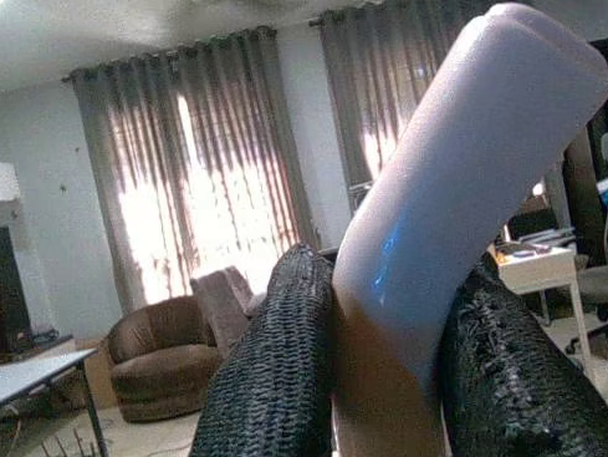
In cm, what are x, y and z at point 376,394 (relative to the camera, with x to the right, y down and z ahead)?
(1.2, 2.7, 8.2)

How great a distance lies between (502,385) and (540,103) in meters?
0.043

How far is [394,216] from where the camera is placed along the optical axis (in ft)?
0.258

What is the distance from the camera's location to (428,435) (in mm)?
84

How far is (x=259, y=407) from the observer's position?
0.058 meters

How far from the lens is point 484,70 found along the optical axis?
0.076 metres

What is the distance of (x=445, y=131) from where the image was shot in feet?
0.255

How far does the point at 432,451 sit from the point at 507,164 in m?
0.050

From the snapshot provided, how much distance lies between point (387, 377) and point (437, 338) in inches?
0.41

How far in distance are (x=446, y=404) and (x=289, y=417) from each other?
28mm

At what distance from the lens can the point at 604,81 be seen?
77mm

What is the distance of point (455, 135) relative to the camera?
7.7 centimetres

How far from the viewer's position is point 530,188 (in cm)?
8.1

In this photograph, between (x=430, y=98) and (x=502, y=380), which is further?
(x=430, y=98)

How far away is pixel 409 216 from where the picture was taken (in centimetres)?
7.7

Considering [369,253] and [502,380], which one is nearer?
[502,380]

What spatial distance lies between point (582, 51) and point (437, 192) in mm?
31

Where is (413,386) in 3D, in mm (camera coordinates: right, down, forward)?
(18, 26, 80)

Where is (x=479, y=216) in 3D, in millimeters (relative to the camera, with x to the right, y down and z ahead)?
(27, -2, 77)

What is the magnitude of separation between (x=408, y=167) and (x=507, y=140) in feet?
0.052
